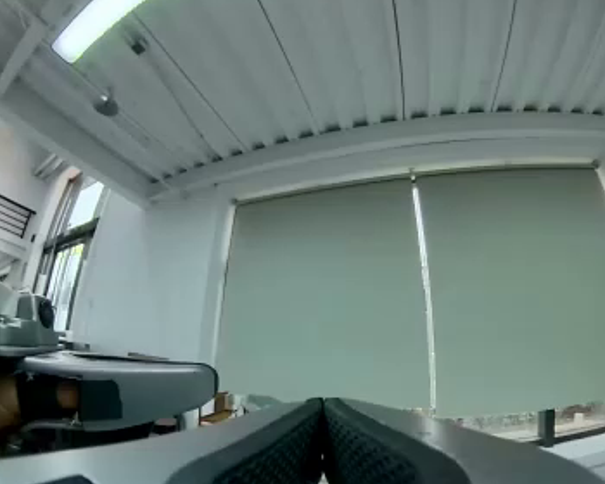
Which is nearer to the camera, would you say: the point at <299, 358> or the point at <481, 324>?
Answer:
The point at <481, 324>
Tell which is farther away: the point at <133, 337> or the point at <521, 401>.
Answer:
The point at <133, 337>
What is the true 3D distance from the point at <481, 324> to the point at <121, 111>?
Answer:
3.43 m
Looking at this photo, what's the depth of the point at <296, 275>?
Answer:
2.20 m
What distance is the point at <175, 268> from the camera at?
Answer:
2.48 m
